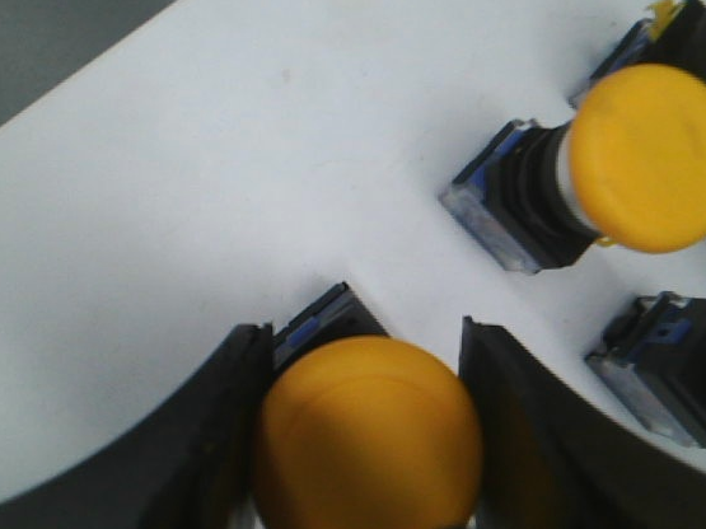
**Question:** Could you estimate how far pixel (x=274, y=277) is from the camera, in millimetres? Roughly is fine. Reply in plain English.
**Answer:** From the viewpoint of this photo, pixel (x=274, y=277) is 182 millimetres away.

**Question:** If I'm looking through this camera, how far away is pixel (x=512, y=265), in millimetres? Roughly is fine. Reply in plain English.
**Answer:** The camera is separated from pixel (x=512, y=265) by 188 millimetres.

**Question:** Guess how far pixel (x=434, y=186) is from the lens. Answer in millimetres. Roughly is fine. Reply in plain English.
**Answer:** The camera sees pixel (x=434, y=186) at a depth of 193 millimetres.

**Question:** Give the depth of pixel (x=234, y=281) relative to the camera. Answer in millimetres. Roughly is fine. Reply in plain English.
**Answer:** Pixel (x=234, y=281) sits 179 millimetres from the camera.

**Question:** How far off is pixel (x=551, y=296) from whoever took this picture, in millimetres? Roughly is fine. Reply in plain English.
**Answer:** In this image, the depth of pixel (x=551, y=296) is roughly 200 millimetres.

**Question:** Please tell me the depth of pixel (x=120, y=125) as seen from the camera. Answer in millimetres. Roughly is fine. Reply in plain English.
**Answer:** Looking through the camera, pixel (x=120, y=125) is about 174 millimetres away.

